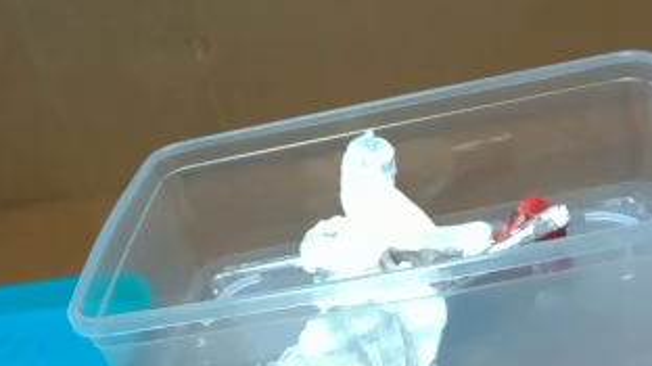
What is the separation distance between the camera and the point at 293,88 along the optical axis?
60.9cm

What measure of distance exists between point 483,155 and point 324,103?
21.6cm

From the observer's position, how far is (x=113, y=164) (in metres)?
0.656

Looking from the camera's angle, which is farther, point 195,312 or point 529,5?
point 529,5

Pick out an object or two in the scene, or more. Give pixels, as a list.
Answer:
- tub (462,249)

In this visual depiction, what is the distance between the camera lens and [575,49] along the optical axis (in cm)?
57.9

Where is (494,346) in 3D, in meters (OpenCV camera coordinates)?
(0.071, 0.069, 0.288)

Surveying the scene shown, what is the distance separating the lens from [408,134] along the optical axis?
1.394 ft

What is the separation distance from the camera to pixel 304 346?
0.283 m

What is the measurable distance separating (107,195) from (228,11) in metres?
0.222

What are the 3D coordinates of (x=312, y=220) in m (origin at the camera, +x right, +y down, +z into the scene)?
(-0.009, 0.025, 0.455)

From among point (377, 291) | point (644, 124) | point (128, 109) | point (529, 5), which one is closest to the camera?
point (377, 291)

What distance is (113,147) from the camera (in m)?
0.647

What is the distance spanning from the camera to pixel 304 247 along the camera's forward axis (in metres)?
0.419

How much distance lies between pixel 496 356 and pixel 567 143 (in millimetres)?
183

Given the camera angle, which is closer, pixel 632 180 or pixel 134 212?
pixel 134 212

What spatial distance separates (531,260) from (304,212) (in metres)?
0.212

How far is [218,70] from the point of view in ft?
1.981
